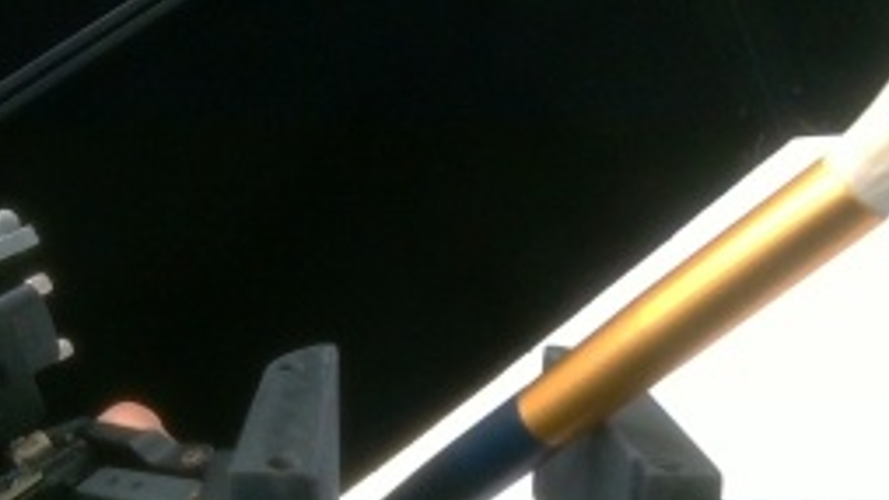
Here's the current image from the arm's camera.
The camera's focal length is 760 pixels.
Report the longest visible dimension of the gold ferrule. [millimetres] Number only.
36

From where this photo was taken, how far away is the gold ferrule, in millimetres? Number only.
62

